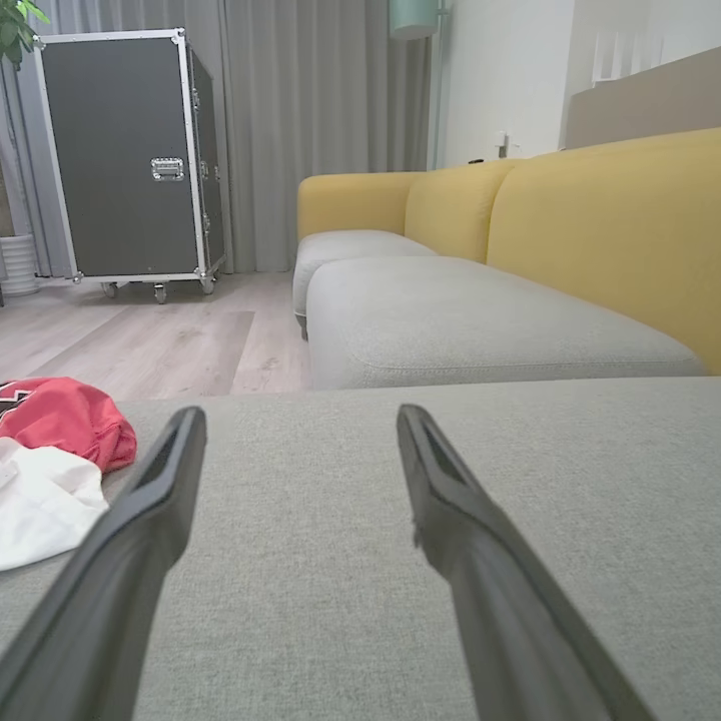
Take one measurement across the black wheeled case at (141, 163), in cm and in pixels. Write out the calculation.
True size ~ 71.7 cm
Opposite edges: (59, 177), (198, 154)
Size in pixels = sqrt((198 - 59)**2 + (177 - 154)**2) = 141 px
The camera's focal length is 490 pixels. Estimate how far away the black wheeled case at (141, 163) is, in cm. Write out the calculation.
Depth = focal length * true size / size in pixels = 490 * 71.7 / 141 = 249.2 cm
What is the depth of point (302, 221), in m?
2.900
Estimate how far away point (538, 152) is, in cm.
193.3
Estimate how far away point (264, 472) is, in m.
0.351
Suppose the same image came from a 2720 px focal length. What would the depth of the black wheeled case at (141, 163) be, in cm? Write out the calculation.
Depth = focal length * true size / size in pixels = 2720 * 71.7 / 141 = 1383.1 cm
